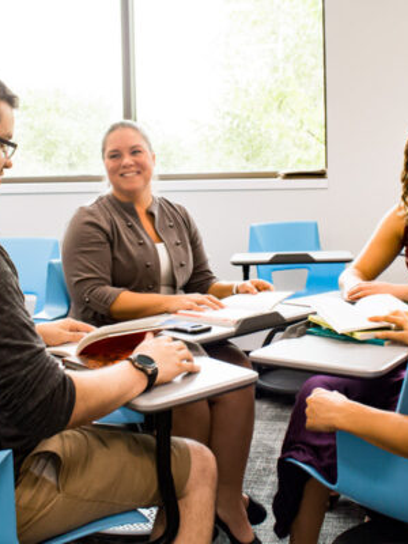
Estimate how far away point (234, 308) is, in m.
1.846
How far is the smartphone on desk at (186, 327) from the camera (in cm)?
159.8
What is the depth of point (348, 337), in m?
1.541
